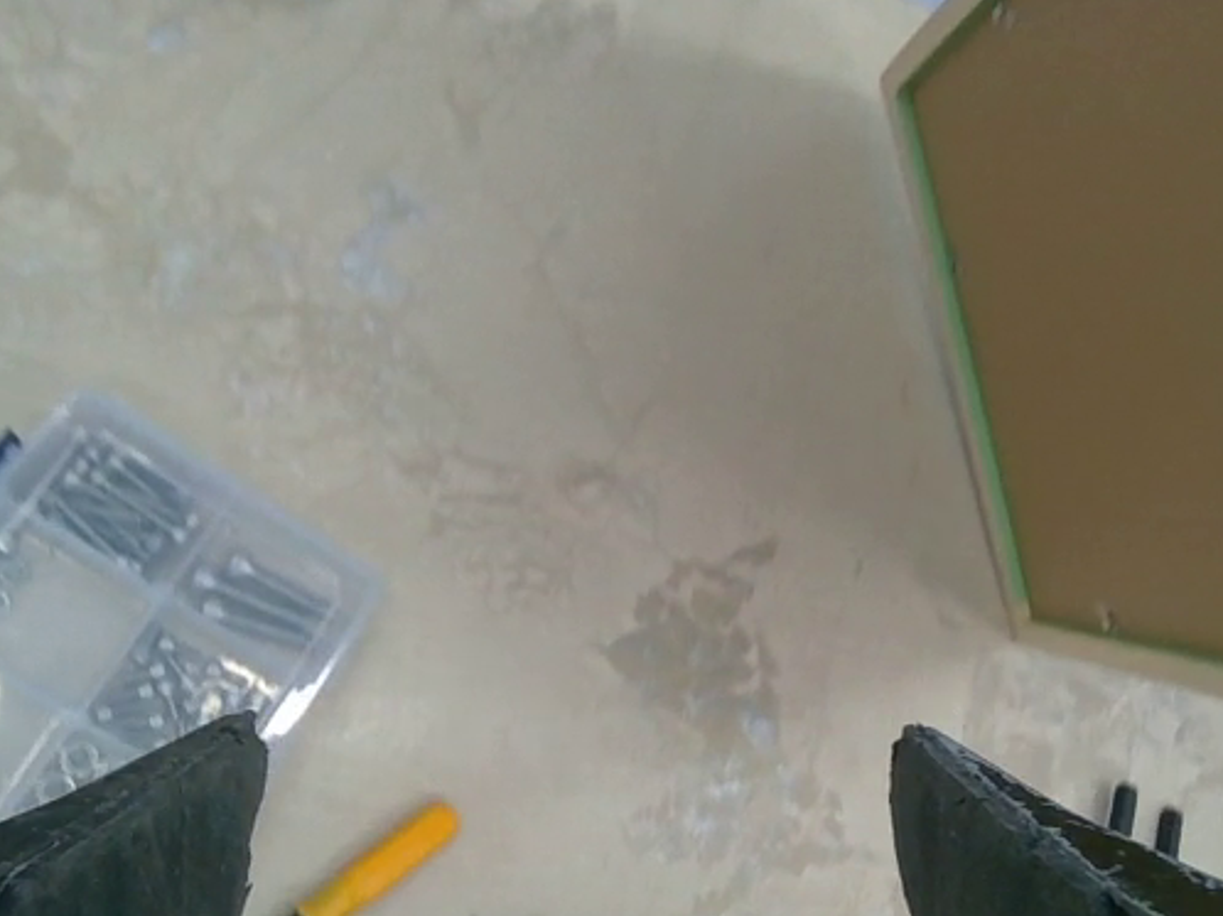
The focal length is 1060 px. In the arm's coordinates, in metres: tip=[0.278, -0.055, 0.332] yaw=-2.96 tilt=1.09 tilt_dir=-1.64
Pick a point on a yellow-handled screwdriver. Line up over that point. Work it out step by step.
Yellow-handled screwdriver: at (426, 833)
Where the gripper would land: (268, 759)
Gap right in the picture ≈ 0.064 m
Gap up in the picture ≈ -0.029 m
Picture right, in the arm's axes = (cos(yaw), sin(yaw)) = (cos(-2.96), sin(-2.96)) = (-0.984, -0.181)
Picture up, in the arm's axes = (-sin(yaw), cos(yaw)) = (0.181, -0.984)
Move = gap right × picture right + gap up × picture up = 0.064 × (-0.984, -0.181) + (-0.029) × (0.181, -0.984) = (-0.068, 0.017) m
New position = tip + move = (0.278, -0.055) + (-0.068, 0.017) = (0.210, -0.038) m
Length of the move = √((-0.068)² + 0.017²) = 0.070 m
Lined up before the move (within 0.02 m)? 0.070 ≥ 0.02, so no
